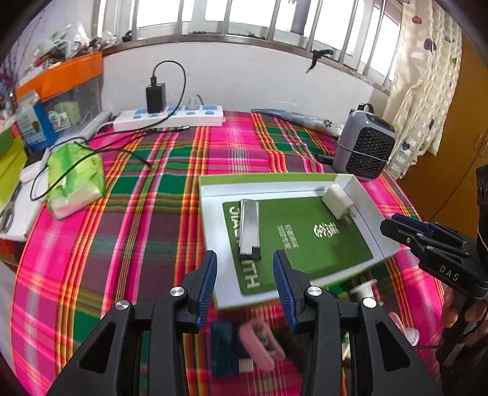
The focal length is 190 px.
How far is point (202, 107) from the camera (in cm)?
39.1
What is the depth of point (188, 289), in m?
0.079
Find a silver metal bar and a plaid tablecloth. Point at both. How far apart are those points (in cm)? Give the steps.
Silver metal bar: pixel (249, 227), depth ≈ 20.2 cm
Plaid tablecloth: pixel (121, 228), depth ≈ 18.8 cm
Offset across the image ≈ 15.0 cm
Depth offset = 20.2 − 18.8 = 1.4 cm
Straight-line distance = √(offset across the image² + depth offset²) = √(15.0² + 1.4²) = 15.1 cm
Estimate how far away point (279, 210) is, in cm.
23.7
